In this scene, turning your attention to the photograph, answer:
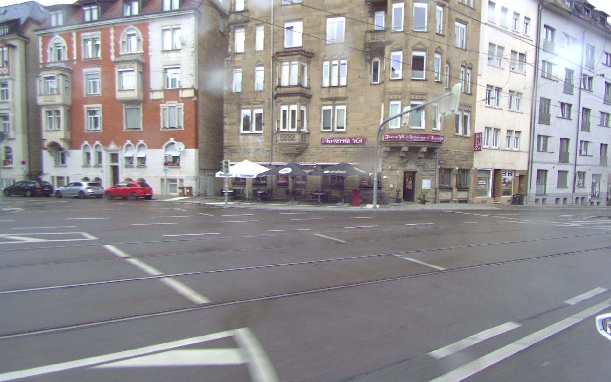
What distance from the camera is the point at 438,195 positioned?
1024 inches

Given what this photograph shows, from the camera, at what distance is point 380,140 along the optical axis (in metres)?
24.0

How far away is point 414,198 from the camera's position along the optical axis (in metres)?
24.6

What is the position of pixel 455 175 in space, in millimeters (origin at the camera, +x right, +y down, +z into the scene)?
(12874, -1487, 27228)

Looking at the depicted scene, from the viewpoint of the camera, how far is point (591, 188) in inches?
1521

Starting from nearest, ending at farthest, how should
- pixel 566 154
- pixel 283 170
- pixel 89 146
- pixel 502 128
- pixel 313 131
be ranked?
1. pixel 283 170
2. pixel 313 131
3. pixel 502 128
4. pixel 89 146
5. pixel 566 154

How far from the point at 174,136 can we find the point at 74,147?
12.3m

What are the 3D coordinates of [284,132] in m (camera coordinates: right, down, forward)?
(-1.90, -4.80, 25.79)

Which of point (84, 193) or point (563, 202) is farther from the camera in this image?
point (563, 202)

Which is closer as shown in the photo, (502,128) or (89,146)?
(502,128)

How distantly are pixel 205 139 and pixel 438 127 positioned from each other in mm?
21255

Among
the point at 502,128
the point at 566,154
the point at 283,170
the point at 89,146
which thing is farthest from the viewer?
the point at 566,154

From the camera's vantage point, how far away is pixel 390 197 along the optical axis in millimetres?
24666

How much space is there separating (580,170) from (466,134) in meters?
21.1

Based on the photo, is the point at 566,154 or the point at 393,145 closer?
the point at 393,145

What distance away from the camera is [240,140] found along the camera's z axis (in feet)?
91.1

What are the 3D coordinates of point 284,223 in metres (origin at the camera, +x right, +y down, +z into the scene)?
(-0.82, 1.03, 10.98)

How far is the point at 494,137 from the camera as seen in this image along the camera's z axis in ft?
96.6

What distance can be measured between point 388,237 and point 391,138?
630 inches

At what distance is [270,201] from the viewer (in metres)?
22.7

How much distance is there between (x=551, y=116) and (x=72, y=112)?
5013 centimetres

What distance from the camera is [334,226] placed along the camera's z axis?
1069 cm

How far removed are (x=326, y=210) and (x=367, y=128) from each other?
1025 cm
